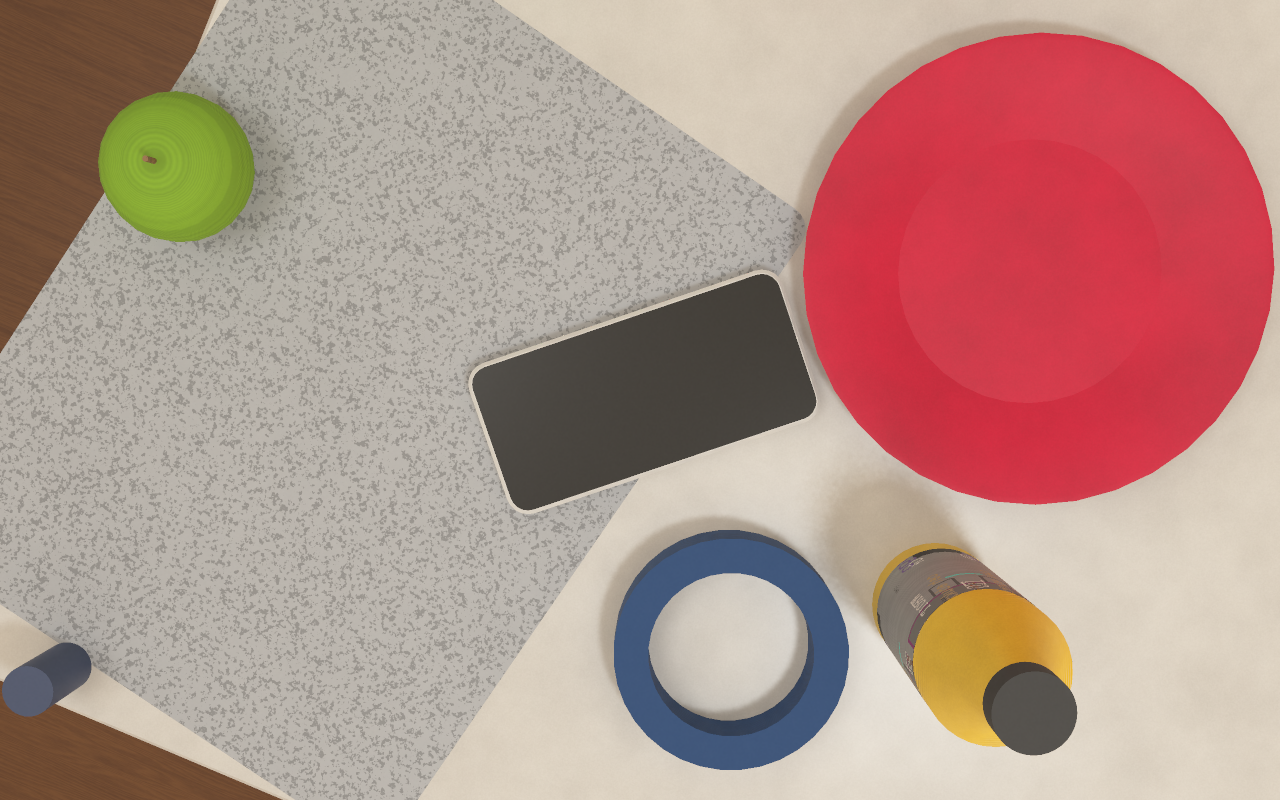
Prompt: From where this photo was taken, how far away is the phone located at column 644, row 392 (mm)? No need to be exact.
Response: 651 millimeters

Prompt: Which lies at the greater depth: the bottle located at column 976, row 650 or the point at column 602, row 337?
Response: the point at column 602, row 337

Prompt: In this picture, how far from the camera is the cylinder located at column 46, row 679 (mm)? No need to be exact.
Response: 628 millimeters

Prompt: Can you measure the point at column 366, row 727 to the phone located at column 644, row 392 (mm)? No need to be exact.
Response: 209 millimeters

Prompt: Tell me the distance from the viewpoint to the point at column 1225, row 308. Measure in mm. No need to be exact.
Response: 640 millimeters

Prompt: Please determine how far apart the cylinder located at column 46, row 679 and the bottle located at column 976, row 650 are. Measure in mm. No need to be exact.
Response: 405 millimeters

Prompt: please estimate depth for the point at column 606, row 455
Measure in mm. No need to be exact.
Response: 653 millimeters

